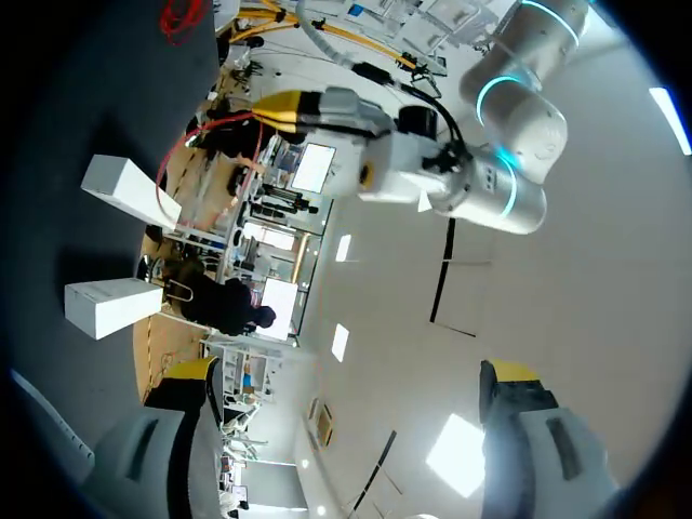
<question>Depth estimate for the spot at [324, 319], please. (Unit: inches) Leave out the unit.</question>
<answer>197.9</answer>
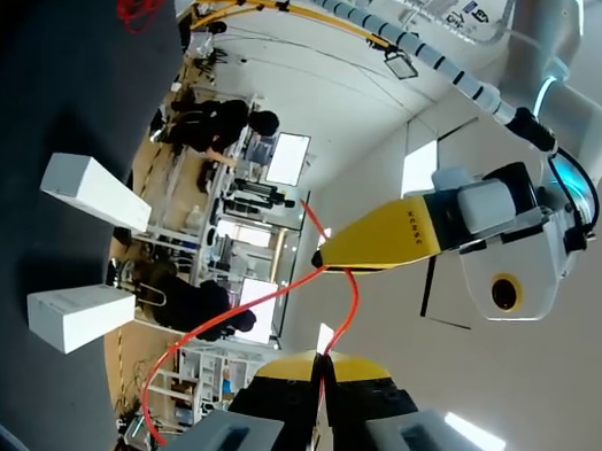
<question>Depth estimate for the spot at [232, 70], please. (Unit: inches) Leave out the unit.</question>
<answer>99.3</answer>
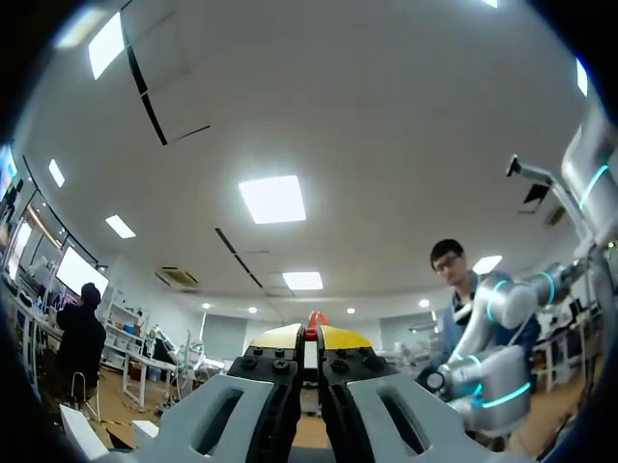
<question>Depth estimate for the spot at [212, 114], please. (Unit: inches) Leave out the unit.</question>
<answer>50.0</answer>
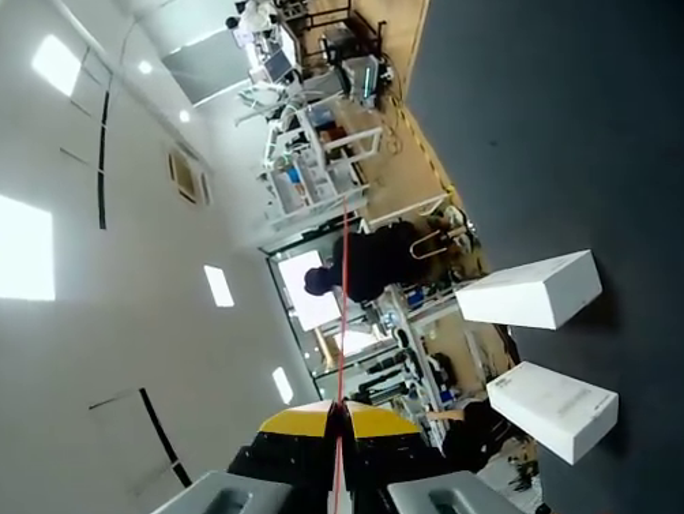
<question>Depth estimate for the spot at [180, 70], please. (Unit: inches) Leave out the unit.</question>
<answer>154.9</answer>
